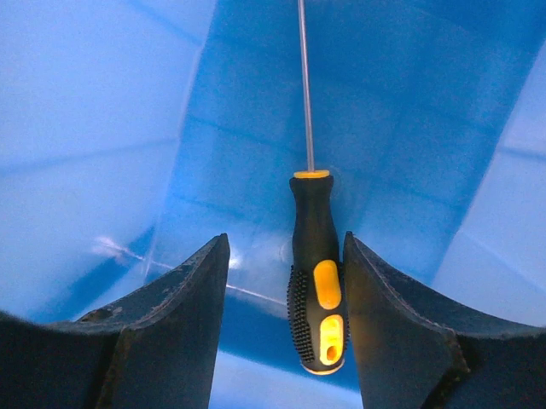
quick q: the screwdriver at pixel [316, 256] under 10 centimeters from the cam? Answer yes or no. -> no
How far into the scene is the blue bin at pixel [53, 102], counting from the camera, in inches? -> approx. 3.1 inches
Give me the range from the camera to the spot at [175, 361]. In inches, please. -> approx. 3.1 inches
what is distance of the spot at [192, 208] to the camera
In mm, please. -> approx. 163 millimeters
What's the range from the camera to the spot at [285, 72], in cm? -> approx. 14.6 centimeters
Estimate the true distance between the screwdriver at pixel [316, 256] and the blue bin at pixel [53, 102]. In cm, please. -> approx. 9.6 centimeters
